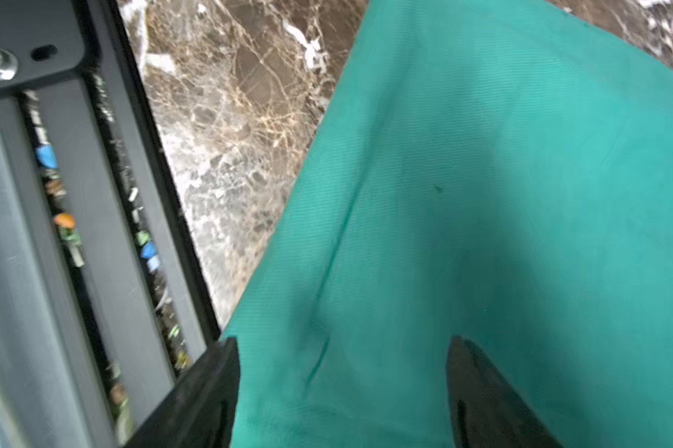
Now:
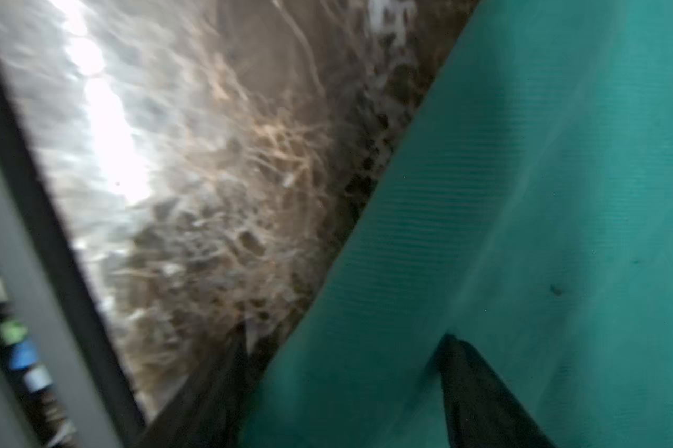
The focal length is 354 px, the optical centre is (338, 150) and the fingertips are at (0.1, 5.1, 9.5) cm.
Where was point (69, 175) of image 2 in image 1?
[174, 147]
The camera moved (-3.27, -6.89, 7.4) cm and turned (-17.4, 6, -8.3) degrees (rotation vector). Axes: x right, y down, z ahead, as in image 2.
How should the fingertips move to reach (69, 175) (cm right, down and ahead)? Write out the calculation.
Match in image 1: (174, 147)
Lens distortion: small
With the camera's turn undone = (174, 147) rotated by (17.4, -6, 8.3) degrees = (125, 2)
Parallax in y = 2 - 175 = -173 px
Pixels from centre = 2 - 150 = -148 px
Depth = (focal length * move down - pixels from centre * move ahead) / parallax = (354 * (-6.89) - (-148) * 7.4) / (-173) = (-2439.06 - (-1095.2)) / (-173) = -1343.86 / (-173) = 7.8 cm
Right of the camera = (x - centre x) * depth / focal length = (69 - 338) * 7.8 / 354 = -5.9 cm
Down from the camera = (y - centre y) * depth / focal length = (175 - 150) * 7.8 / 354 = 0.6 cm
From the fingertips = (right, down, depth) - fingertips = (-5.9, 0.6, 7.8) - (0.1, 5.1, 9.5) = (-6.0, -4.5, -1.7) cm
Would the fingertips close on that exact spot? no
